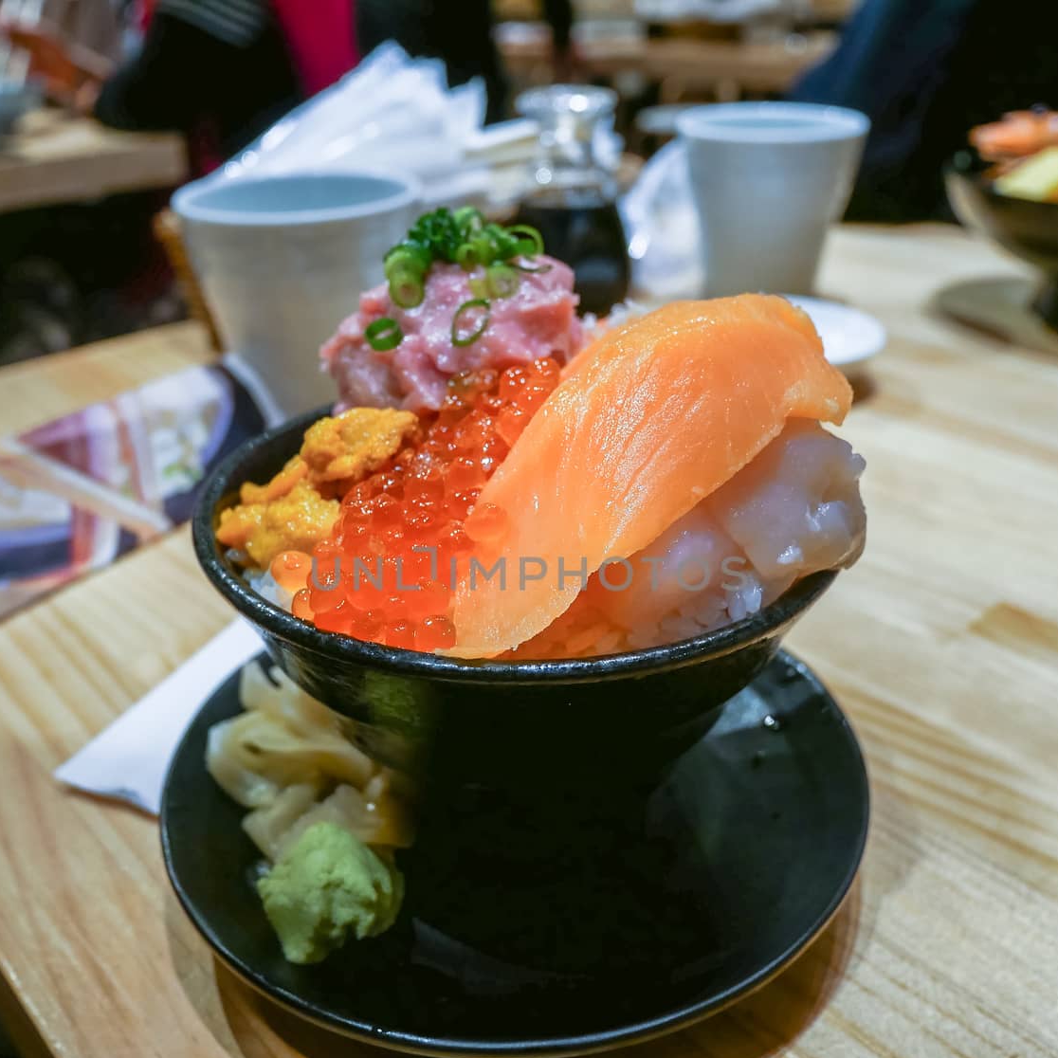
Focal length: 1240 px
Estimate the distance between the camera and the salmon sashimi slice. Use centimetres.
22

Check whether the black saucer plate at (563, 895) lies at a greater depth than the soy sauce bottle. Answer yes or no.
no

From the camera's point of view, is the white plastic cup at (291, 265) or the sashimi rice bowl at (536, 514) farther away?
white plastic cup

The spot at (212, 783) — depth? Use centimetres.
28

